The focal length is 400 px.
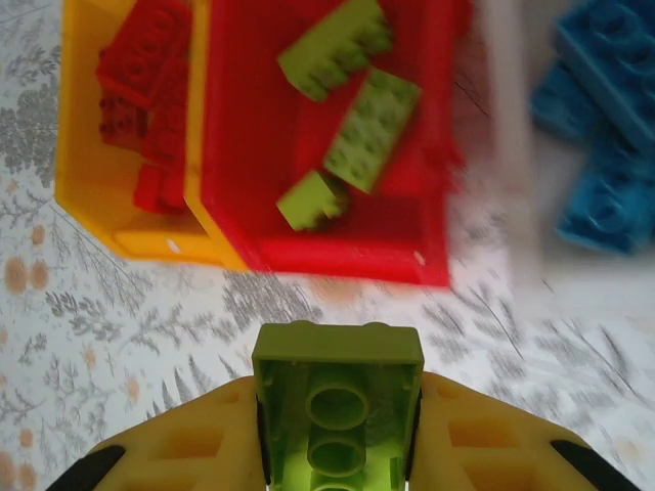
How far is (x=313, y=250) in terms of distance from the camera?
0.212m

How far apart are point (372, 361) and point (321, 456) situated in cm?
2.8

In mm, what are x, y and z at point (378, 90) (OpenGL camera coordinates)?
(27, 86, -222)

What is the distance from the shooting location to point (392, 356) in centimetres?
7.1

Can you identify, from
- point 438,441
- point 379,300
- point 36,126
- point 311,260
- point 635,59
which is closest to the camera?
point 438,441

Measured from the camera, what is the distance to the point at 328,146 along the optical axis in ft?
0.842

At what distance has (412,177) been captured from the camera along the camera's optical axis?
233mm

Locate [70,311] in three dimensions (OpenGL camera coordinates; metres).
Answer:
(-0.243, -0.062, -0.369)

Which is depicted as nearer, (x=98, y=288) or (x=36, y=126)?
(x=98, y=288)

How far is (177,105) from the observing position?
23.9 centimetres

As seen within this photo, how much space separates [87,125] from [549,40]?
0.278 metres

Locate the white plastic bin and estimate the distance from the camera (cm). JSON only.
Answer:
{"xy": [509, 153], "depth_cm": 14.4}

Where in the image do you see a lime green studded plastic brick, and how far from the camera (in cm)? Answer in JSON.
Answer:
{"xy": [338, 360], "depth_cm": 7.1}

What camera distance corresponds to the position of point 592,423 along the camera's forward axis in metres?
0.198

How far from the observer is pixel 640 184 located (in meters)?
0.171

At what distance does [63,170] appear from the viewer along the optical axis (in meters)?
0.249

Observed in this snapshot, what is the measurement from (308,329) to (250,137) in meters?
0.167

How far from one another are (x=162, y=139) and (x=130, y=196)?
0.070 metres

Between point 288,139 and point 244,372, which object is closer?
point 288,139
